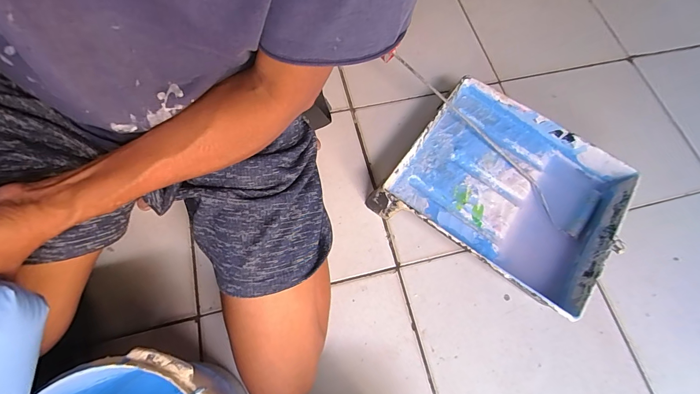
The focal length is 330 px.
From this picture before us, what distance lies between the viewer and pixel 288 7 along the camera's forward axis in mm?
214

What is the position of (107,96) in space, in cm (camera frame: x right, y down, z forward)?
(-19.0, -7.9, 26.0)

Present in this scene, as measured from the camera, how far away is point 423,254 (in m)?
0.559

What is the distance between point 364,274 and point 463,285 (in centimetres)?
16.5

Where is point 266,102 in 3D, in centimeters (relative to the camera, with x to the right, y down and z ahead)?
(-7.3, -8.2, 28.7)

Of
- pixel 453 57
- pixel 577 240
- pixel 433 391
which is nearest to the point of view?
pixel 433 391

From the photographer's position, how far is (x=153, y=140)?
0.946ft

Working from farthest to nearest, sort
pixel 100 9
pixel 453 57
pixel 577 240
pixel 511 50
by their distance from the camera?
pixel 511 50 > pixel 453 57 > pixel 577 240 > pixel 100 9

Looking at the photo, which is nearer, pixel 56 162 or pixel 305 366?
pixel 56 162

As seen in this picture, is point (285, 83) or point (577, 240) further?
point (577, 240)

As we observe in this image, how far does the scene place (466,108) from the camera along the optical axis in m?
0.616

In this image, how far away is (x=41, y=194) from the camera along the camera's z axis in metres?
0.269

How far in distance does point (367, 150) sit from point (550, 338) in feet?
1.409

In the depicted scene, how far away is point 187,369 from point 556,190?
24.32 inches

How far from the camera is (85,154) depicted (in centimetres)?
34.1

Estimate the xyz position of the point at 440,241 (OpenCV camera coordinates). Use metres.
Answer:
(0.156, 0.076, 0.566)

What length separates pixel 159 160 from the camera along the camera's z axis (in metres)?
0.281

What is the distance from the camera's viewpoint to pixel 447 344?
0.508 metres

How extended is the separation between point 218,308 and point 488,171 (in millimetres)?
504

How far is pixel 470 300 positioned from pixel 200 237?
416mm

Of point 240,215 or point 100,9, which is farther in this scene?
point 240,215

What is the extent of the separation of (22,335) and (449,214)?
1.705 feet

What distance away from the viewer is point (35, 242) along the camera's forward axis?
0.878 ft
